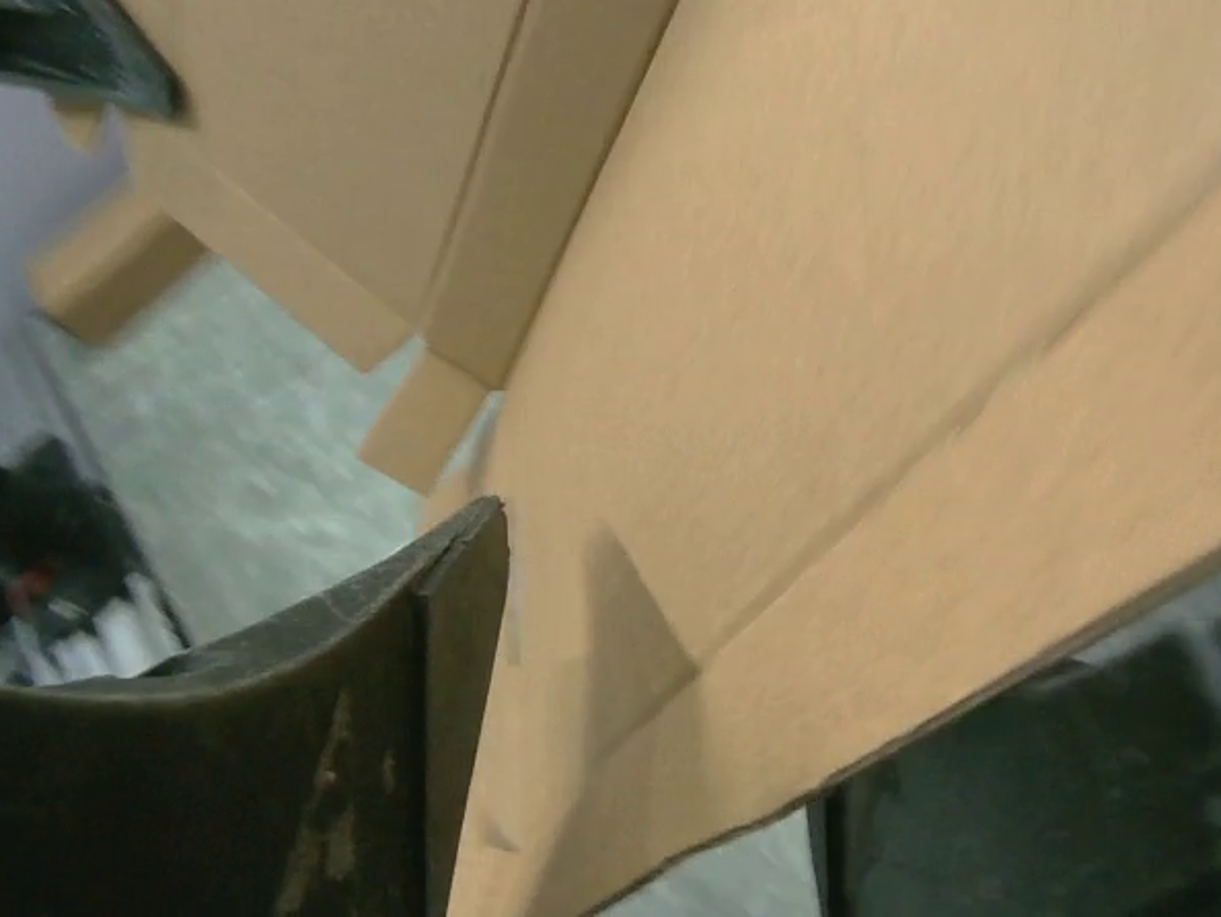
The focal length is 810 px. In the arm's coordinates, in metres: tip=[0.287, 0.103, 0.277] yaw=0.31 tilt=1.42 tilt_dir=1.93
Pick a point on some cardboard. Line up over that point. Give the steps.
Cardboard: pixel (352, 83)
Where the gripper would land: (838, 740)
Gap right in the picture ~ -0.080 m
Gap up in the picture ~ 0.124 m
Picture right, in the arm's axes = (cos(yaw), sin(yaw)) = (cos(0.31), sin(0.31)) = (0.952, 0.305)
Picture up, in the arm's axes = (-sin(yaw), cos(yaw)) = (-0.305, 0.952)
Move = gap right * picture right + gap up * picture up = -0.080 * (0.952, 0.305) + 0.124 * (-0.305, 0.952) = (-0.114, 0.094) m
Target = tip + move = (0.287, 0.103) + (-0.114, 0.094) = (0.173, 0.197) m
Distance to move = sqrt((-0.114)**2 + 0.094**2) = 0.148 m
Lined up before the move (within 0.02 m)? 0.148 >= 0.02, so no
